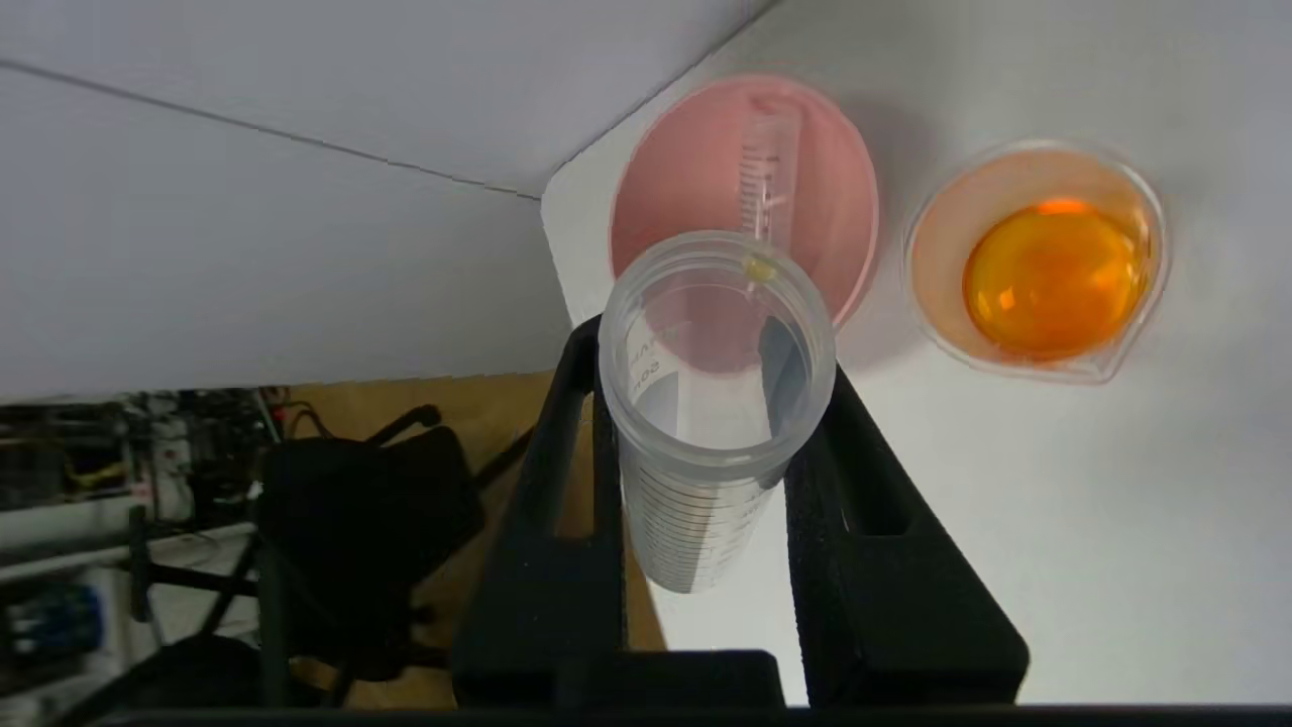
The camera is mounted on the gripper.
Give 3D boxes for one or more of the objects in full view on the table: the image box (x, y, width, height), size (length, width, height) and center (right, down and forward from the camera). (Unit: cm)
glass beaker: [903, 140, 266, 243], [9.8, 9.7, 4.8], [17.3, -4.3, 29.3] cm

